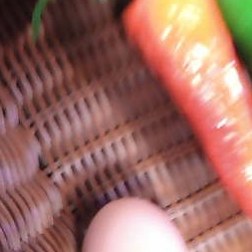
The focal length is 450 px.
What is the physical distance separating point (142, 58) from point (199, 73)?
0.03 metres

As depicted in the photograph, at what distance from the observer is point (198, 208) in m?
0.21

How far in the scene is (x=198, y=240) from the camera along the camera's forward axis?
0.691 ft

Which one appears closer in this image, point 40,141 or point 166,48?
point 166,48

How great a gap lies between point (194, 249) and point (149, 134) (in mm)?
59

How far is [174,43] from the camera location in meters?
0.18

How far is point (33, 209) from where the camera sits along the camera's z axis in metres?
0.18

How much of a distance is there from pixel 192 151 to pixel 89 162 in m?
0.05

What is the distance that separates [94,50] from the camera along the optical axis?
0.21 meters

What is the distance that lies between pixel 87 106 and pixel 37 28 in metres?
0.04

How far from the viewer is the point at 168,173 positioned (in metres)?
0.21

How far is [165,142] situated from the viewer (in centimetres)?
21.2

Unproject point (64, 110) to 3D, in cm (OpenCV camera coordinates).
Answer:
(-2.8, -0.7, 21.0)

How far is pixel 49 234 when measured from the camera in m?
0.18

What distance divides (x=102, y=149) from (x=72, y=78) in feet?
0.12

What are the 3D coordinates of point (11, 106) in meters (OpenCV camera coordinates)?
(-0.050, -0.008, 0.205)

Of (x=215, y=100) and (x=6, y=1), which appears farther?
(x=6, y=1)

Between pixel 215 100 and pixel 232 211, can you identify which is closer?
pixel 215 100

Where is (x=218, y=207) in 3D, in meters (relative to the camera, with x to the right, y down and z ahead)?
(0.044, 0.039, 0.212)

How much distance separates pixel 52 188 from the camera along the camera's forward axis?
0.20 meters
